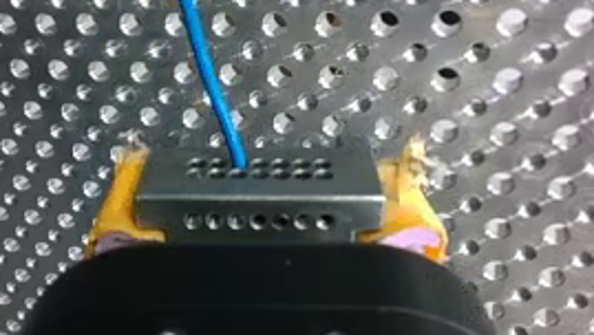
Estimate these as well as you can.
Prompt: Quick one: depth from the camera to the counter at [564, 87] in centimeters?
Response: The camera is 22.1 centimeters from the counter at [564, 87].

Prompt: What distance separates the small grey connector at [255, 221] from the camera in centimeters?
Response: Around 11.6 centimeters.

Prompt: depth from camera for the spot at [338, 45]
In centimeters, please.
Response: Depth: 23.5 centimeters.

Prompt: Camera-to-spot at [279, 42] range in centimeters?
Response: Close to 24.1 centimeters.

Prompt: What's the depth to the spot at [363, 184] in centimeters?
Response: Around 11.6 centimeters.

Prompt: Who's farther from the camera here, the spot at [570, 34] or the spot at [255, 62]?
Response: The spot at [255, 62].

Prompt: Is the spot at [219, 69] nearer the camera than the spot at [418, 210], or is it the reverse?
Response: Closer: the spot at [418, 210]

